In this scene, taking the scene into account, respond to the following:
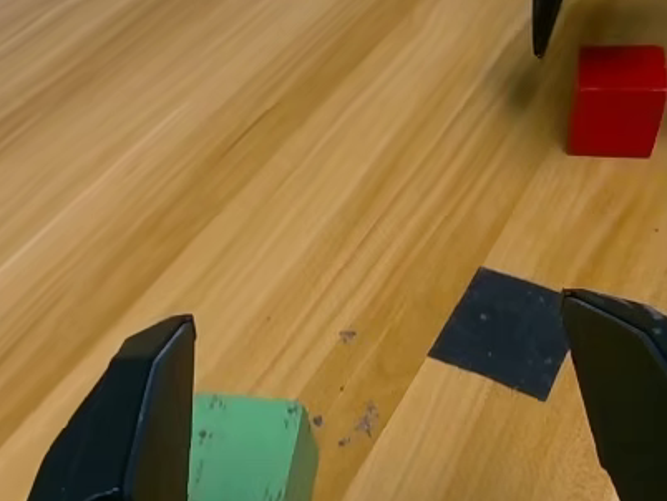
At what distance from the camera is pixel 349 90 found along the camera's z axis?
0.415m

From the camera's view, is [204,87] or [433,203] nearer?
[433,203]

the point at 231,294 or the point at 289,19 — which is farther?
the point at 289,19

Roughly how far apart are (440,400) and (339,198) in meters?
0.131

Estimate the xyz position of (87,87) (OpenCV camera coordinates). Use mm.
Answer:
(-171, -113, 454)

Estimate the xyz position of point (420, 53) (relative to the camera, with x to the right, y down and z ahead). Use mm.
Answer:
(55, -125, 432)

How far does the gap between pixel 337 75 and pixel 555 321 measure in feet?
0.742

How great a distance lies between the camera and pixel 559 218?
1.041 ft

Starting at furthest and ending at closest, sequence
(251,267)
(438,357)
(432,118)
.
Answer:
(432,118), (251,267), (438,357)

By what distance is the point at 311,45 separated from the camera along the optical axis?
1.500 feet

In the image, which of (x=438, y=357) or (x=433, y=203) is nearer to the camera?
(x=438, y=357)

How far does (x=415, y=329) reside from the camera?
281 mm

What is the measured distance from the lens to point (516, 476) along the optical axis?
0.755 feet

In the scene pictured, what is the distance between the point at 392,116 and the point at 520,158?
80 mm

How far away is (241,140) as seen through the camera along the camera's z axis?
0.393 m

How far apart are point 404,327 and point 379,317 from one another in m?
0.012

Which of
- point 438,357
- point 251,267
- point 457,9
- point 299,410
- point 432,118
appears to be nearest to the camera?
point 299,410

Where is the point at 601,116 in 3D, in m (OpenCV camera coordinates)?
(0.130, -0.064, 0.330)

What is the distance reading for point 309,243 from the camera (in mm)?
326

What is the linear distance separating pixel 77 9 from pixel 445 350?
0.438 m

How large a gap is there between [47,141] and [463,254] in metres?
0.276

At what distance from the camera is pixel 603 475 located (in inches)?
8.93

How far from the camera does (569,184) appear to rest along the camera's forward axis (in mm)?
332
